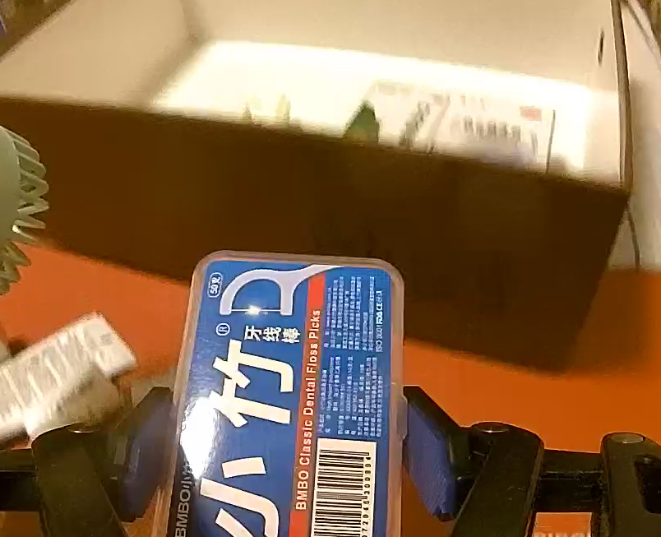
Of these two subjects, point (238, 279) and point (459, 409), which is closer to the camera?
point (238, 279)

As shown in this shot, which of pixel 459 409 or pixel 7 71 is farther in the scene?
pixel 7 71

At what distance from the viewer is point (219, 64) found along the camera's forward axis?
0.474 m

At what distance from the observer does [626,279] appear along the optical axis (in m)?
0.307

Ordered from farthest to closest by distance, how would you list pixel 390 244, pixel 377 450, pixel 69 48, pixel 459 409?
pixel 69 48 → pixel 459 409 → pixel 390 244 → pixel 377 450

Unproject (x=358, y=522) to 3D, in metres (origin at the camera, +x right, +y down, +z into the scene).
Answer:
(0.006, 0.049, 0.112)

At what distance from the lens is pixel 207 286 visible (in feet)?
0.451

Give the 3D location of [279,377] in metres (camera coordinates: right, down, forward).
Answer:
(-0.011, 0.023, 0.127)

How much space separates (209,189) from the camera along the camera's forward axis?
259mm

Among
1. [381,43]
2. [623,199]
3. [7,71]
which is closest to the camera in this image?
[623,199]

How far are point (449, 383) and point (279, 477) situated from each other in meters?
0.176

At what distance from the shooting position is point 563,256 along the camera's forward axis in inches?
8.53

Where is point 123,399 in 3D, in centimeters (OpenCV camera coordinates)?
(-10.0, 6.4, 28.5)

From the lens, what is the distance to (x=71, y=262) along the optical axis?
1.158ft

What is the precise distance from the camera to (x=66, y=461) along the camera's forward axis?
0.082 meters

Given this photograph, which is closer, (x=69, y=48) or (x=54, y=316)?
(x=54, y=316)

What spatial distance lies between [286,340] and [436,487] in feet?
0.152

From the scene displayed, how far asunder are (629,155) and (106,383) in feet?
0.788

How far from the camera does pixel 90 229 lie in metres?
0.326

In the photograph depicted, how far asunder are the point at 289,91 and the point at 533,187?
0.917 ft

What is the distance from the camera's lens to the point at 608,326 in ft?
0.948

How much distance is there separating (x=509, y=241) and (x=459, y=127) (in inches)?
5.15
